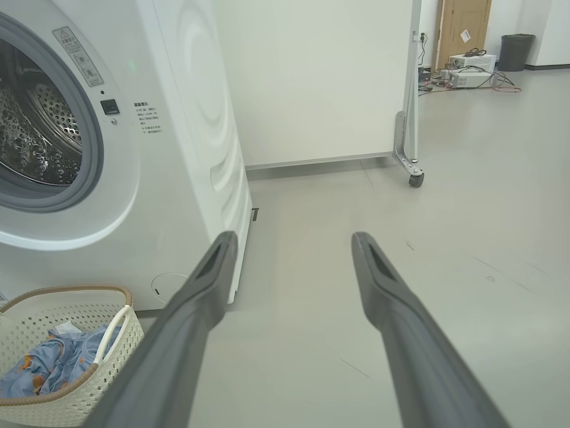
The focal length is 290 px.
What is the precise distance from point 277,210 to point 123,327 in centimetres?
63.8

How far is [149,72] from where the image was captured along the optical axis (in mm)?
401

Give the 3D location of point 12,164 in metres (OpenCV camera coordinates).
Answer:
(-0.559, -0.103, 0.578)

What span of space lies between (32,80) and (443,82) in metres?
2.72

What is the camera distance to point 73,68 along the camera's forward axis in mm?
413

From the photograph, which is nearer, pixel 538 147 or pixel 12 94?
pixel 12 94

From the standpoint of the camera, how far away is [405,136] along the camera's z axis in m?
1.13

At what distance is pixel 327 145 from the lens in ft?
3.73

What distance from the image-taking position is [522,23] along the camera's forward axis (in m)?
2.54

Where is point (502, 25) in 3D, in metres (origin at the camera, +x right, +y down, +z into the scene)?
(1.927, -1.678, 2.617)

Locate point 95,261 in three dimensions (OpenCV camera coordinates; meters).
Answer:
(-0.380, 0.095, 0.565)

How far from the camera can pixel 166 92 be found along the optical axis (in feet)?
1.39

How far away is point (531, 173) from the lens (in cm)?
105.0

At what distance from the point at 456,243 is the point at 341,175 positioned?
0.55 meters

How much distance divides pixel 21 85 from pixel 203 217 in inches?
23.84

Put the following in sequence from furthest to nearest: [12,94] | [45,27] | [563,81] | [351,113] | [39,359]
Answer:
[563,81] > [351,113] > [12,94] > [39,359] > [45,27]

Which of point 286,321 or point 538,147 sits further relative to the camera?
point 538,147

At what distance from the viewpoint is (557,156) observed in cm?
114.2

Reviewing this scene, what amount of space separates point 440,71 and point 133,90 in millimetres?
2874

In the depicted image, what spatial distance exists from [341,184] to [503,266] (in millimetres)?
606

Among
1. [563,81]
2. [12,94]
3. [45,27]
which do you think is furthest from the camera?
[563,81]

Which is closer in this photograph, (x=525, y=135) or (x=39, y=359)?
(x=39, y=359)

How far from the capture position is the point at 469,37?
265.9 centimetres
